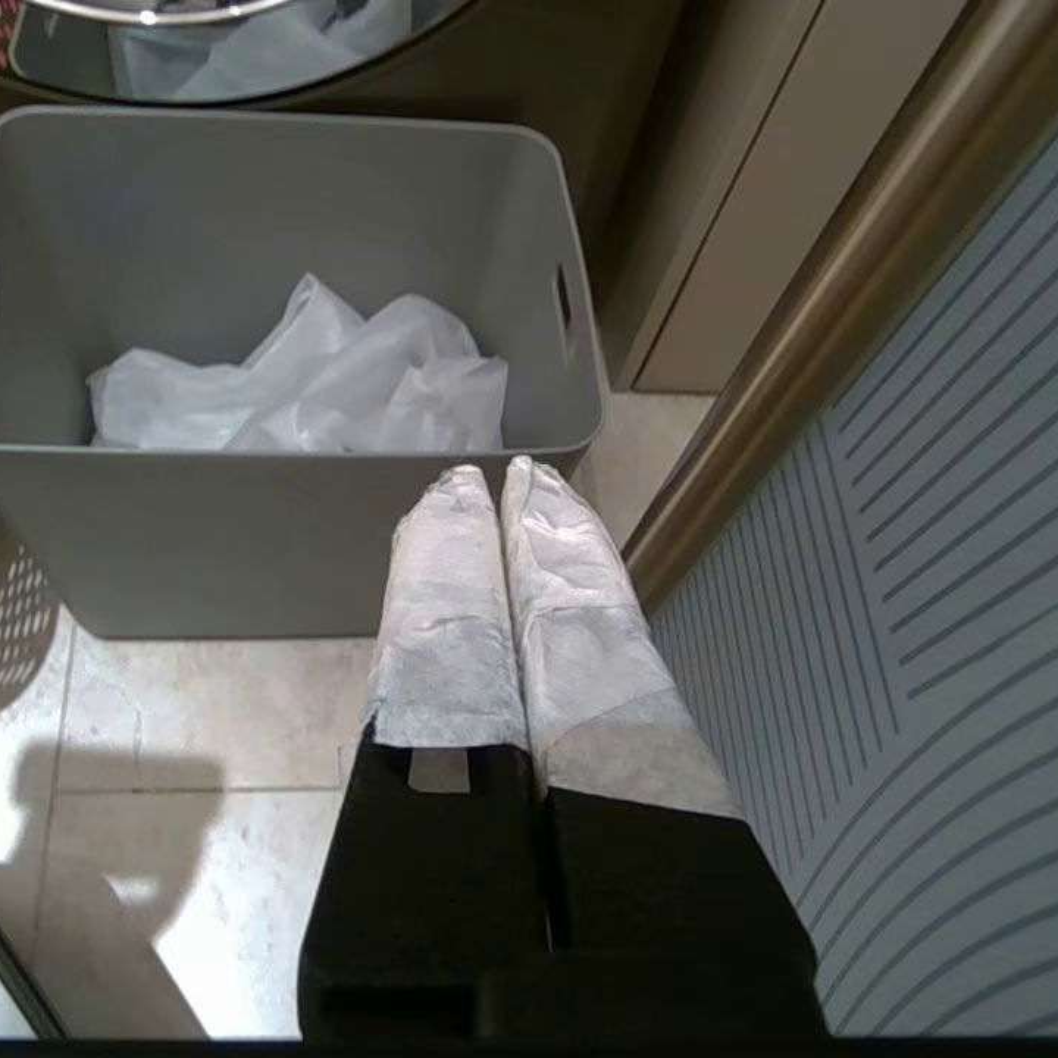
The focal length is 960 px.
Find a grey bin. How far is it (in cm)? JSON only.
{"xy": [240, 545], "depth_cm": 58.7}
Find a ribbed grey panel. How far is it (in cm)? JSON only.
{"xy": [1017, 587], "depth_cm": 26.6}
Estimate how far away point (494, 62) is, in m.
0.601
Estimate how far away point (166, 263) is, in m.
0.696
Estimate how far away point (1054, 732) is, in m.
0.250
